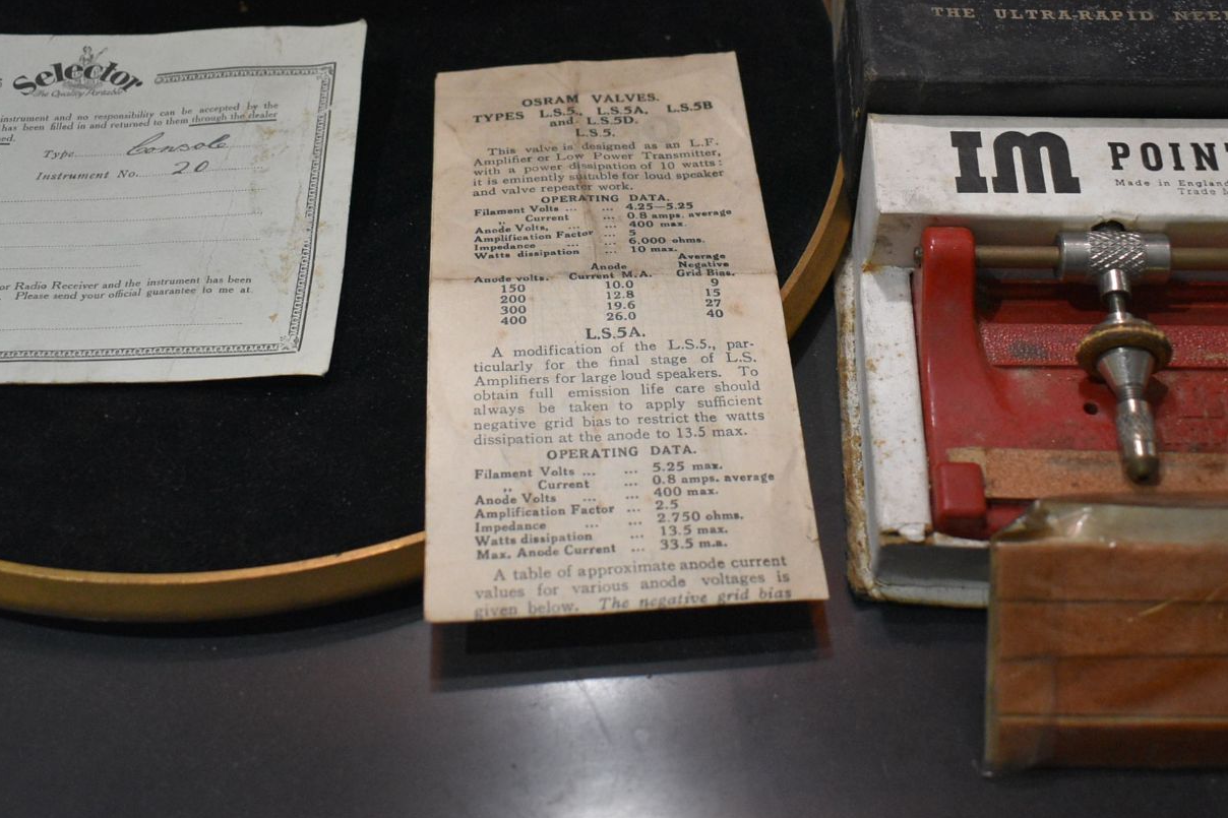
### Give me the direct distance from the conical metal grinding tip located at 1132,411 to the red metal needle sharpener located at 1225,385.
approx. 0.034 m

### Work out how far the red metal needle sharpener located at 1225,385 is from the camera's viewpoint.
approx. 0.312 m

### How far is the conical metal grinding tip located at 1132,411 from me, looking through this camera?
approx. 0.293 m

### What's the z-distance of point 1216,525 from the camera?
approx. 0.282 m

